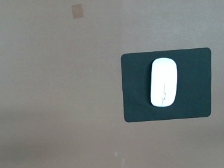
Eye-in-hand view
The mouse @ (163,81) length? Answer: I'd say 11.2 cm.
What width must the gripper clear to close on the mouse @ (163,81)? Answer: That'd be about 6.0 cm.
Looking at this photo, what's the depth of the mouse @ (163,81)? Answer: It's about 54.5 cm away.
